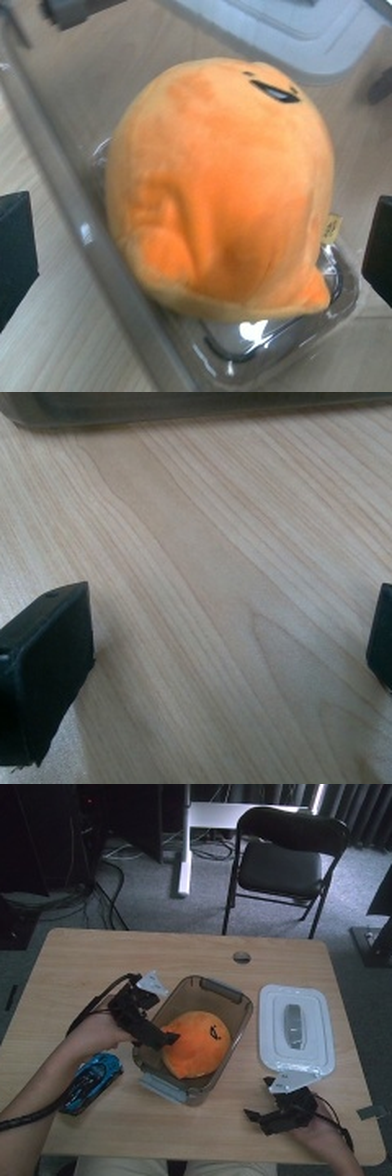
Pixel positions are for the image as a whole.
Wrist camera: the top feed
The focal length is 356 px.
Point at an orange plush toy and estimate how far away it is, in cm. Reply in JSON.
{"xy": [221, 179], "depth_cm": 14.7}
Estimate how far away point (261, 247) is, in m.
0.15
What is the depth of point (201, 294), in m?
0.15
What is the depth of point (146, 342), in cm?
22.5
